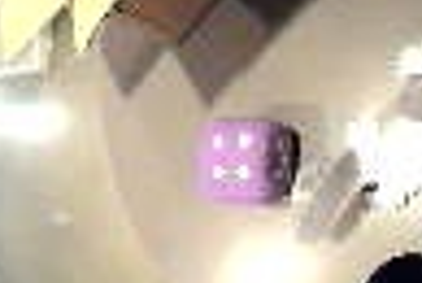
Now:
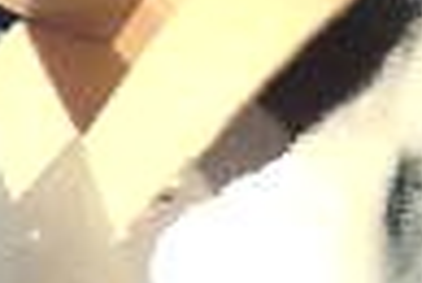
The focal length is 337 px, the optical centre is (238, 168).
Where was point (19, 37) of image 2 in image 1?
out of view
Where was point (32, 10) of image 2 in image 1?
out of view
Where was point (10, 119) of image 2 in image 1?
[16, 8]
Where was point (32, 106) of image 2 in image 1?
out of view
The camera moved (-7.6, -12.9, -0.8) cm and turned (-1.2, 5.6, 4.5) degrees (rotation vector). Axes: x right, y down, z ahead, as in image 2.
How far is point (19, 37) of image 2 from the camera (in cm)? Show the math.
Same point in image 1: out of view, so can't triangulate
Estimated depth ≈ 33.7 cm
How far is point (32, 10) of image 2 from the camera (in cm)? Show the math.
Same point in image 1: out of view, so can't triangulate
Estimated depth ≈ 35.0 cm
